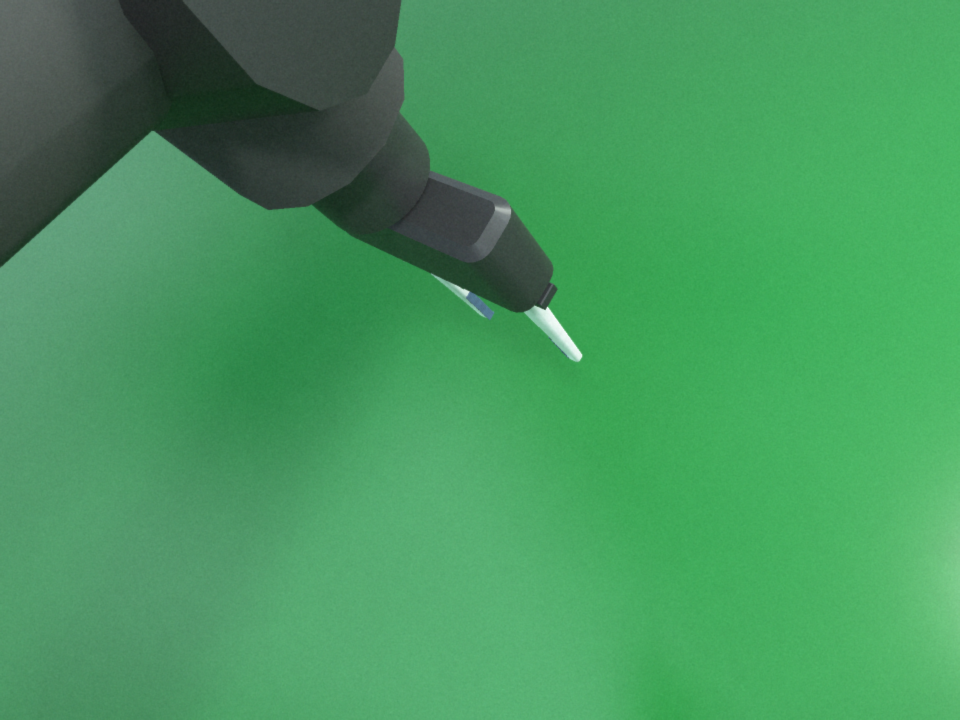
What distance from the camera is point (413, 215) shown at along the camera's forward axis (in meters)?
0.251

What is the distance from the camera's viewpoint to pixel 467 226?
0.240m

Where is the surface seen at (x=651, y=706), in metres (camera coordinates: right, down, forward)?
(0.118, 0.238, 0.498)

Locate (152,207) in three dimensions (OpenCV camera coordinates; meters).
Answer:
(-0.525, -0.244, 1.158)

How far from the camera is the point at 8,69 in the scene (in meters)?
0.111

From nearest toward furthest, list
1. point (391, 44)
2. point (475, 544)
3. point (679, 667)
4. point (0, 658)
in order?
point (391, 44)
point (679, 667)
point (475, 544)
point (0, 658)

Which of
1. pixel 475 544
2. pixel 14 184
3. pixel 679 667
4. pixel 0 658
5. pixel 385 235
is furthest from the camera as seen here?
pixel 0 658

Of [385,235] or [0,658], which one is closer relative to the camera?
[385,235]

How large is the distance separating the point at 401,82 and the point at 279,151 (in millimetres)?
45

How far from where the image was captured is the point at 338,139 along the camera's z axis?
19.7cm

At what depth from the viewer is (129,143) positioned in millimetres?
148

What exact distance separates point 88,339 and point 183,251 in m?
0.177

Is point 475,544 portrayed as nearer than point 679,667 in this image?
No

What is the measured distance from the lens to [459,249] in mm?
240

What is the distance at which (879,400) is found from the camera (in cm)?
57.7

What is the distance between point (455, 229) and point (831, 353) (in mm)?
486

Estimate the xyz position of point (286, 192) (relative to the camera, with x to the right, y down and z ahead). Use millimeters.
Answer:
(-55, -48, 207)

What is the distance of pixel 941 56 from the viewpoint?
79.0 cm

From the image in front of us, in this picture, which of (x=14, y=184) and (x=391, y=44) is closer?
(x=14, y=184)

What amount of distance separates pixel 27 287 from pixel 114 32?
119.4 centimetres

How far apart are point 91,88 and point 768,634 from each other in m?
0.519

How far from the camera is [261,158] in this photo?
193 mm

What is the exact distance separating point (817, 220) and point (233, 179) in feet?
2.127
